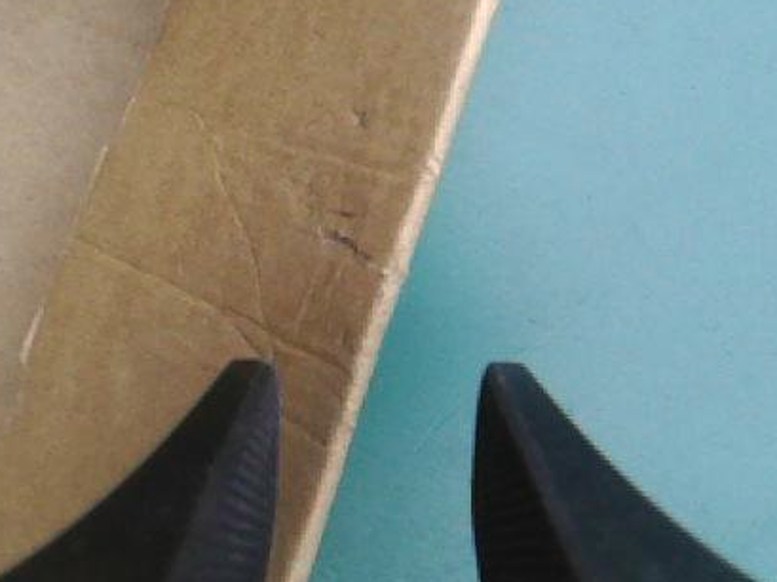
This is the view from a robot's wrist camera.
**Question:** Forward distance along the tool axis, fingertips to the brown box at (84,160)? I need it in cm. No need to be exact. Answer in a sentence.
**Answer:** Looking down the gripper's axis, the fingertips are behind the brown box at (84,160) by 15 centimeters.

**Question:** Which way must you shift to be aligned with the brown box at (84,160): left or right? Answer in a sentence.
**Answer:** To reach the brown box at (84,160), the hand has to go left.

